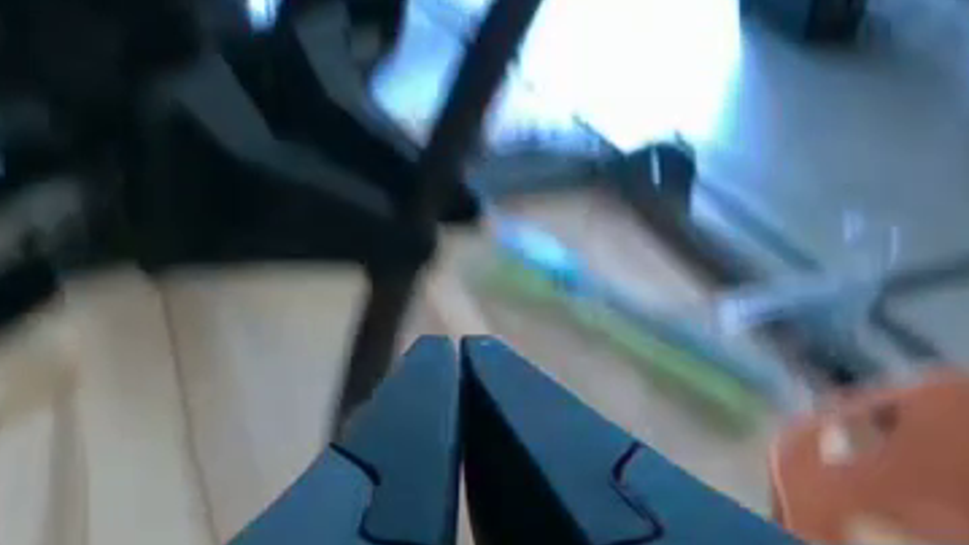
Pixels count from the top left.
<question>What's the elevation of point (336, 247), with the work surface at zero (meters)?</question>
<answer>0.22 meters</answer>
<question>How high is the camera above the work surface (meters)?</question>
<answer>0.34 meters</answer>
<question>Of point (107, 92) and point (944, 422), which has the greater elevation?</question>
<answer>point (107, 92)</answer>
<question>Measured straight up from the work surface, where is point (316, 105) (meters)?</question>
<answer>0.24 meters</answer>
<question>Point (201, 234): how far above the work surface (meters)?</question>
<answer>0.21 meters</answer>
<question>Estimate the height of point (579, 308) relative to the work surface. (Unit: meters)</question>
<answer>0.00 meters</answer>
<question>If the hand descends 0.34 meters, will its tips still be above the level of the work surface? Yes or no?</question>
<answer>no</answer>
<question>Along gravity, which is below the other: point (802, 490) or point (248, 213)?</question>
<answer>point (802, 490)</answer>
